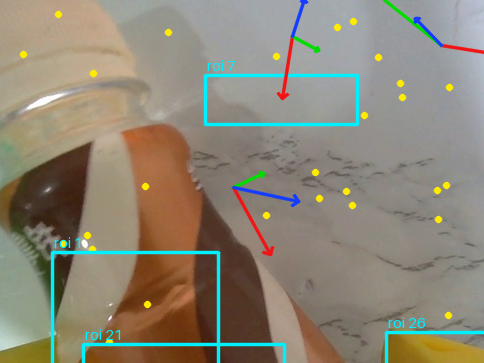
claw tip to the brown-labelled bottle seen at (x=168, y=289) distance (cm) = 4.5
